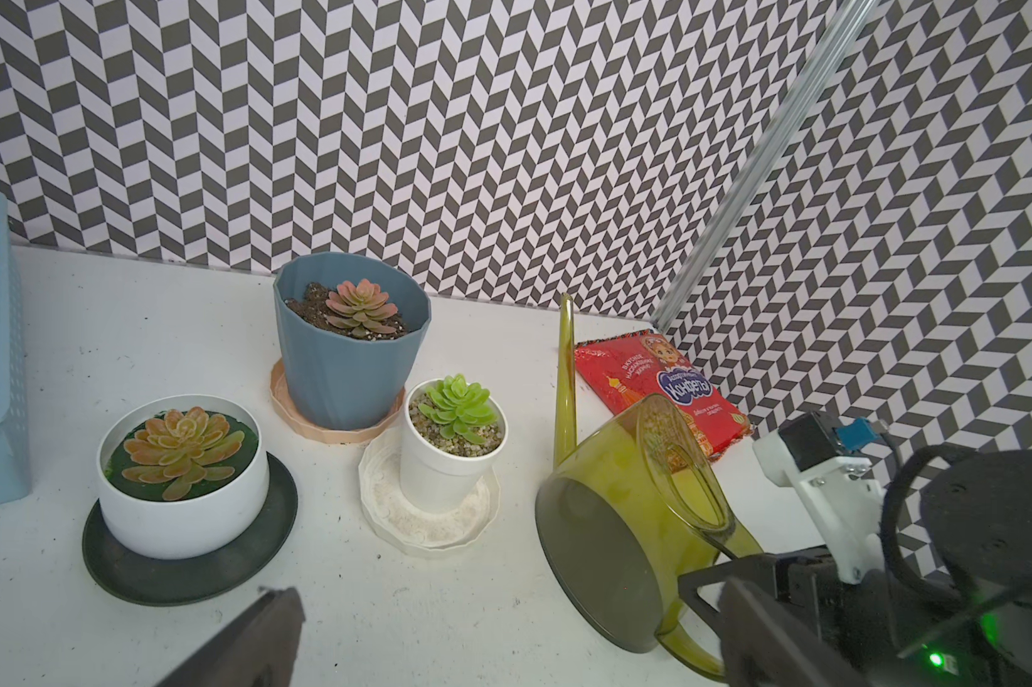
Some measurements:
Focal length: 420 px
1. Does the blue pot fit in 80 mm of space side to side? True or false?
False
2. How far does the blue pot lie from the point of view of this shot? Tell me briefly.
I'd estimate 375 mm.
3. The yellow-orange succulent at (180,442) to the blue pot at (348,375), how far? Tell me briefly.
Straight line: 130 mm.
